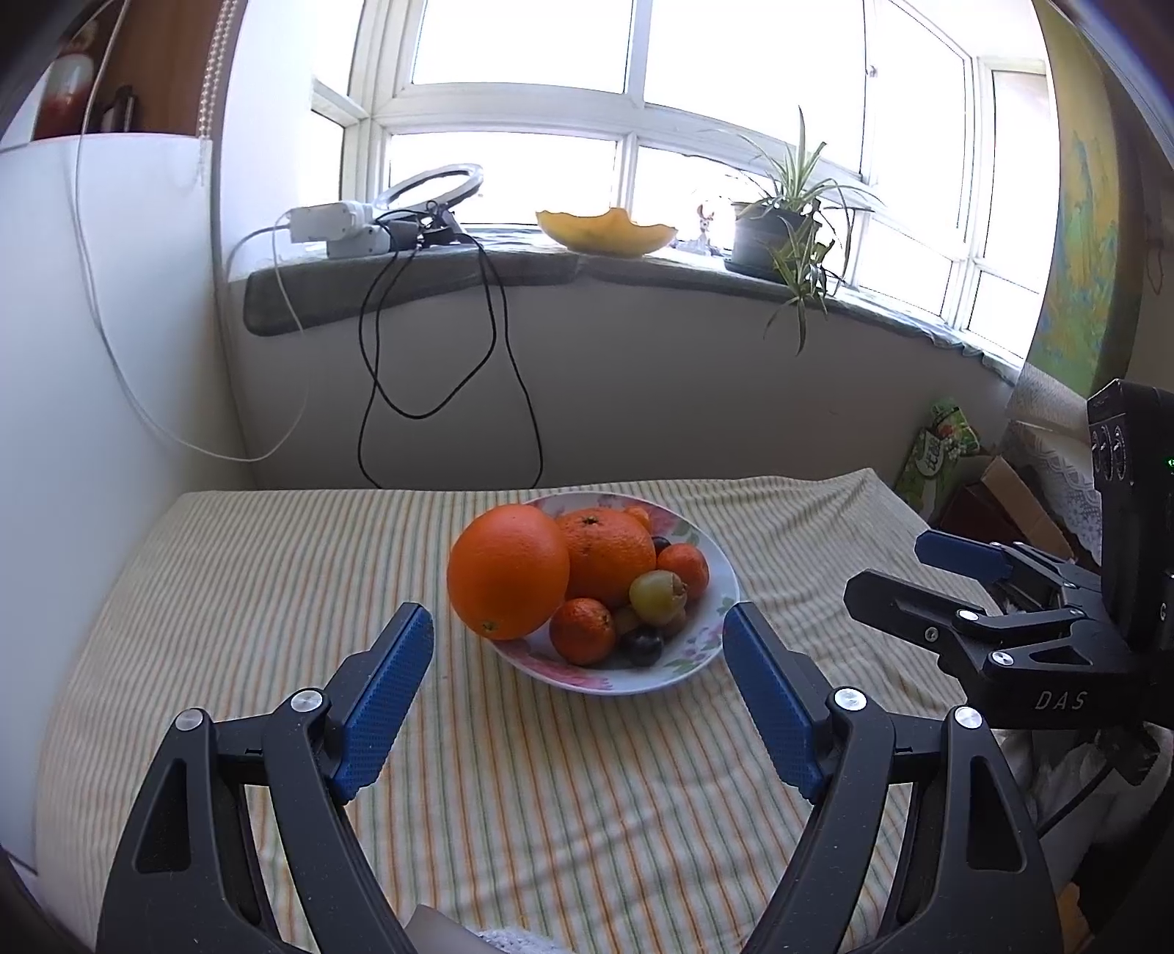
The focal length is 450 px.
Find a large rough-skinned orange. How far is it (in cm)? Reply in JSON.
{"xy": [507, 564], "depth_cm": 21.2}
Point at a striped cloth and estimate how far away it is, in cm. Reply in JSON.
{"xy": [642, 823], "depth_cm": 17.7}
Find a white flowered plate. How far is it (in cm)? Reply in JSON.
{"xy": [695, 647], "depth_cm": 25.0}
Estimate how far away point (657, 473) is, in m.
0.67
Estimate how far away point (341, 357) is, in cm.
47.9
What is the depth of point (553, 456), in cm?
62.3
